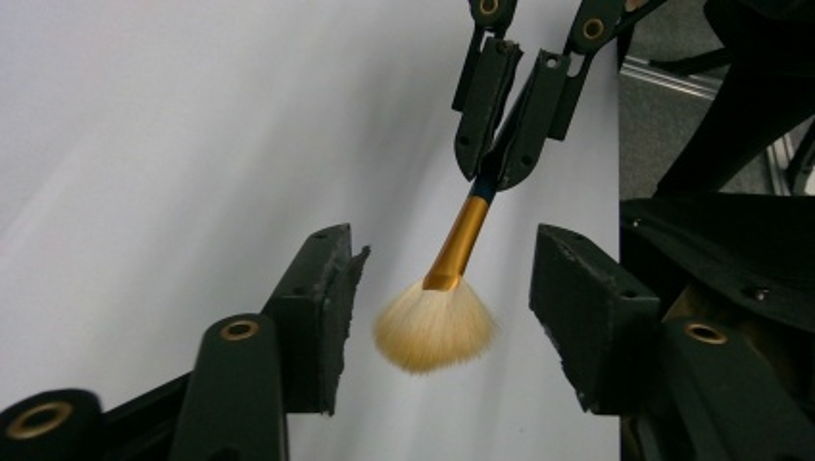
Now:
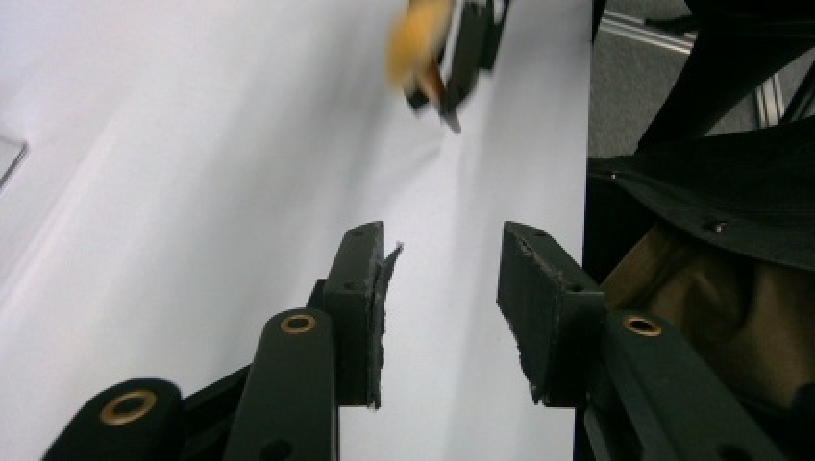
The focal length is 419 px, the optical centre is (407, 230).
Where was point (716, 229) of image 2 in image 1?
[757, 296]
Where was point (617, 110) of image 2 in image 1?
[624, 149]
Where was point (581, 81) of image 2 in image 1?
[604, 125]
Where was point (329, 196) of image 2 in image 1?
hidden
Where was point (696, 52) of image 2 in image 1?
[722, 95]
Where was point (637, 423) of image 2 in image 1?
on the gripper
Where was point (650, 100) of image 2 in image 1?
[657, 140]
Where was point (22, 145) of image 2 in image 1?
out of view
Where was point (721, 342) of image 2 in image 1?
hidden
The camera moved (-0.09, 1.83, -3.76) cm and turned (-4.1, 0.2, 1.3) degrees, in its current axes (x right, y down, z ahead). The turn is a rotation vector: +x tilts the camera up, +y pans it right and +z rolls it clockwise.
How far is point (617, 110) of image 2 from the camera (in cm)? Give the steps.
In image 1: (624, 149)
Lens distortion: small
Without the rotation = (624, 149) rotated by (4.1, -0.2, -1.3) degrees = (624, 113)
Parallax in x = 624 - 617 = 7 px, too small to triangulate
Depth by eye ≈ 115.7 cm
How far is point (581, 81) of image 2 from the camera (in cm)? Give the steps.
In image 1: (604, 125)
Lens distortion: small
Without the rotation = (604, 125) rotated by (4.1, -0.2, -1.3) degrees = (604, 88)
Parallax in x = 604 - 581 = 23 px
Pixels from centre = 604 - 407 = 197 px
Depth = (focal length * move right - pixels from centre * move ahead) / parallax = (419 * (-0.09) - 197 * (-3.76)) / 23 = (-37.71 - (-740.72)) / 23 = 703.01 / 23 = 30.6 cm
